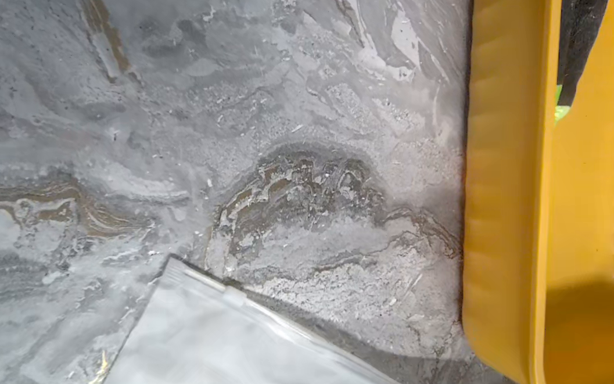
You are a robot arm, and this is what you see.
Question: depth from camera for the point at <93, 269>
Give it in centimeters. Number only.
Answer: 17.9

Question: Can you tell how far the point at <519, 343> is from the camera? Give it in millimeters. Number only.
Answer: 242

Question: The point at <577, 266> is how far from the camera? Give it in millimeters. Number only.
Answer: 373

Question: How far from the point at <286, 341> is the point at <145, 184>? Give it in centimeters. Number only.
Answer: 11.7

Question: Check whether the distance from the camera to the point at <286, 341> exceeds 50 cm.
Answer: no

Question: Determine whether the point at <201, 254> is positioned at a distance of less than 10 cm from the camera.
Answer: no

